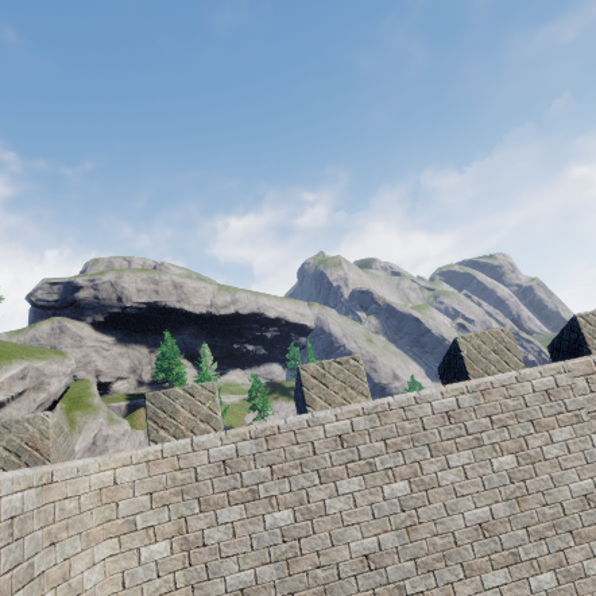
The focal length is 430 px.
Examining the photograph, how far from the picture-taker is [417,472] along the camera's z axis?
166 inches

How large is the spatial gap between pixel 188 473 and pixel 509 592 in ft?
10.1

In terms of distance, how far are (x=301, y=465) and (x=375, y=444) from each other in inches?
29.5

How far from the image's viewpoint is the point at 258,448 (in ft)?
13.3

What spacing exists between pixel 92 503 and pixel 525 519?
3893mm

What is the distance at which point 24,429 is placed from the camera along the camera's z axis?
7.66 m

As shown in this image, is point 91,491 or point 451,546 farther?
point 451,546

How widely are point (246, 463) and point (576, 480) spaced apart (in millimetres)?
3281

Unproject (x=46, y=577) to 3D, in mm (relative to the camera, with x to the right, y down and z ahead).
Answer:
(-1626, 1806, 2795)

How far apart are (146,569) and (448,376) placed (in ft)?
25.8

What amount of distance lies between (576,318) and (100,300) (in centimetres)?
7920

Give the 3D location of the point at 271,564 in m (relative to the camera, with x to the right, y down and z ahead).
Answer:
(-0.23, 2.30, 3.79)

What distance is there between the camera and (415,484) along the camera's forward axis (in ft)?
13.7

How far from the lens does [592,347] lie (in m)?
9.79

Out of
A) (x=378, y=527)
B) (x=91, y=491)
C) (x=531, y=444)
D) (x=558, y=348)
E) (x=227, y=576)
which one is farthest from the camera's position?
(x=558, y=348)

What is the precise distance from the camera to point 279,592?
3.73m

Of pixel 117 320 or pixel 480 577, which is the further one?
pixel 117 320

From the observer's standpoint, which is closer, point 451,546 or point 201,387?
point 451,546

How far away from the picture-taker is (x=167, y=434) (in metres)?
8.00

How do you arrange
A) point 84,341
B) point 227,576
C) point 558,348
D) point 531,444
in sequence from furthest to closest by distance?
point 84,341, point 558,348, point 531,444, point 227,576

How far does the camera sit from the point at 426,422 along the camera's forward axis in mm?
4364

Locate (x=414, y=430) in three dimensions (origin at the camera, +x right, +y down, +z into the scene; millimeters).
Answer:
(1140, 1311, 4324)

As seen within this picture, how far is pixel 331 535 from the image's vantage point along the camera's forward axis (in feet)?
12.9
